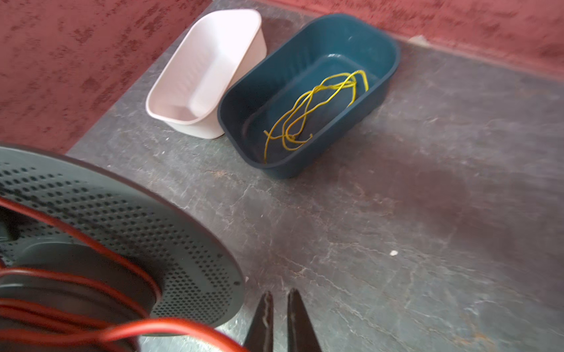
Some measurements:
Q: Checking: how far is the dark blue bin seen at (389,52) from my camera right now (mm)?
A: 296 mm.
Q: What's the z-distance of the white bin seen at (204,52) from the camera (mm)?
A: 477 mm.
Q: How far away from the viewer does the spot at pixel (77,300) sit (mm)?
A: 107 mm.
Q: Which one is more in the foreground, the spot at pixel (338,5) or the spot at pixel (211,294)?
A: The spot at pixel (211,294).
